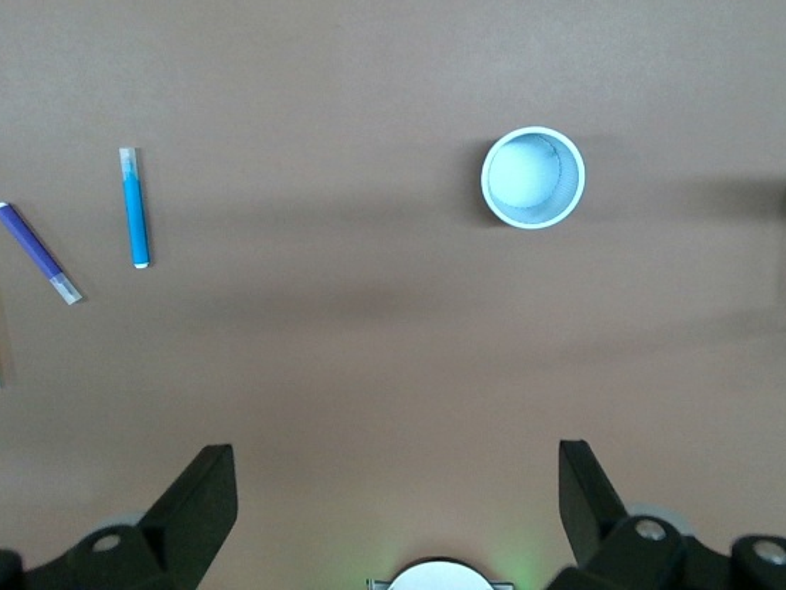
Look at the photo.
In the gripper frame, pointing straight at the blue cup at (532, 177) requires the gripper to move up.
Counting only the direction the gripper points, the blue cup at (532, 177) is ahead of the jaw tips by 42.0 cm.
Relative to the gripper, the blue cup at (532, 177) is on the right.
